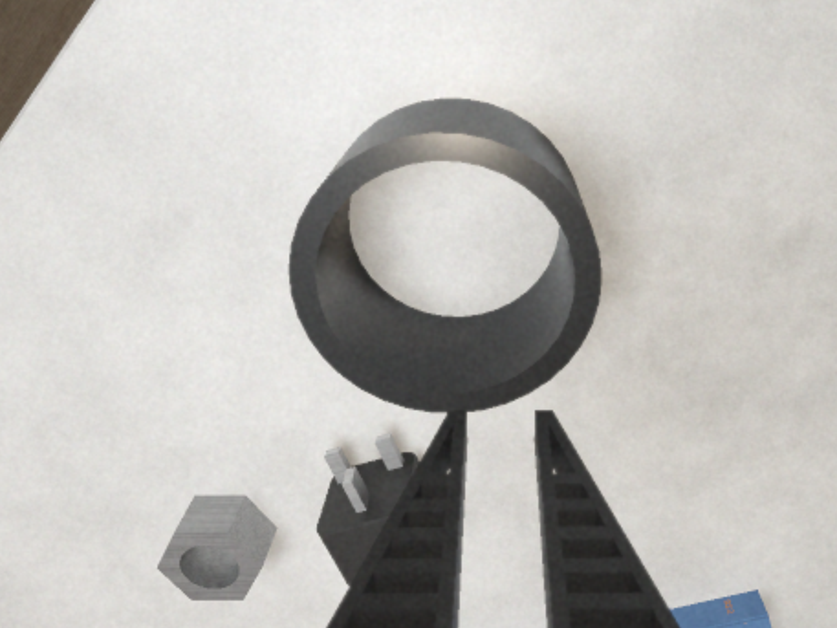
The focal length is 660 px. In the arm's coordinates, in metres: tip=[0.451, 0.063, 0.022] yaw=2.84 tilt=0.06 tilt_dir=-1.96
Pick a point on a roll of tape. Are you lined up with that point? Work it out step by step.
Roll of tape: at (431, 343)
Going straight down, the gripper lands at: (498, 266)
Offset right in the picture: about -0.024 m
Offset up in the picture: about -0.020 m
Picture right, in the arm's axes = (cos(yaw), sin(yaw)) = (cos(2.84), sin(2.84)) = (-0.955, 0.297)
Picture up, in the arm's axes = (-sin(yaw), cos(yaw)) = (-0.297, -0.955)
Move = offset right * picture right + offset up * picture up = -0.024 * (-0.955, 0.297) + (-0.020) * (-0.297, -0.955) = (0.029, 0.012) m
Goal = tip + move = (0.451, 0.063) + (0.029, 0.012) = (0.480, 0.075) m
Length of the move = sqrt(0.029^2 + 0.012^2) = 0.031 m
Lined up (within 0.02 m)? 0.031 >= 0.02, so no
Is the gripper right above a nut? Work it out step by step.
Nut: at (215, 566)
Going straight down, the gripper lands at: (498, 266)
Offset right in the picture: about -0.126 m
Offset up in the picture: about -0.139 m
Picture right, in the arm's axes = (cos(yaw), sin(yaw)) = (cos(2.84), sin(2.84)) = (-0.955, 0.297)
Picture up, in the arm's axes = (-sin(yaw), cos(yaw)) = (-0.297, -0.955)
Move = offset right * picture right + offset up * picture up = -0.126 * (-0.955, 0.297) + (-0.139) * (-0.297, -0.955) = (0.162, 0.095) m
Goal = tip + move = (0.451, 0.063) + (0.162, 0.095) = (0.613, 0.158) m
Length of the move = sqrt(0.162^2 + 0.095^2) = 0.188 m
Lined up (within 0.02 m)? 0.188 >= 0.02, so no
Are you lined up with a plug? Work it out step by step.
Plug: at (365, 506)
Going straight down, the gripper lands at: (498, 266)
Offset right in the picture: about -0.052 m
Offset up in the picture: about -0.086 m
Picture right, in the arm's axes = (cos(yaw), sin(yaw)) = (cos(2.84), sin(2.84)) = (-0.955, 0.297)
Picture up, in the arm's axes = (-sin(yaw), cos(yaw)) = (-0.297, -0.955)
Move = offset right * picture right + offset up * picture up = -0.052 * (-0.955, 0.297) + (-0.086) * (-0.297, -0.955) = (0.075, 0.067) m
Goal = tip + move = (0.451, 0.063) + (0.075, 0.067) = (0.526, 0.130) m
Length of the move = sqrt(0.075^2 + 0.067^2) = 0.101 m
Lined up (within 0.02 m)? 0.101 >= 0.02, so no
